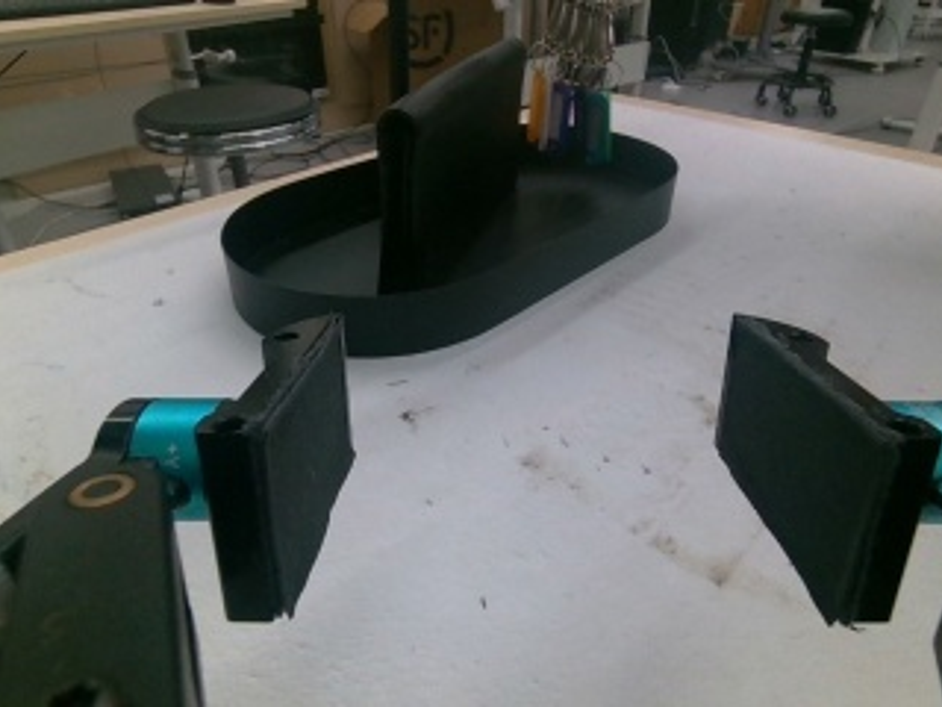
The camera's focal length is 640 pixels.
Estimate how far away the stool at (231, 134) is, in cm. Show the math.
Physical span ~ 28.9 cm
Edges: (136, 134), (316, 134)
Apparent span = 316 - 136 = 180 px
Distance = focal length * physical span / apparent span = 640 * 28.9 / 180 = 102.8 cm
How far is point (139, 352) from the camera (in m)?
0.275
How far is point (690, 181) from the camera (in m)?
0.463
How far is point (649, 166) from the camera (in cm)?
42.8
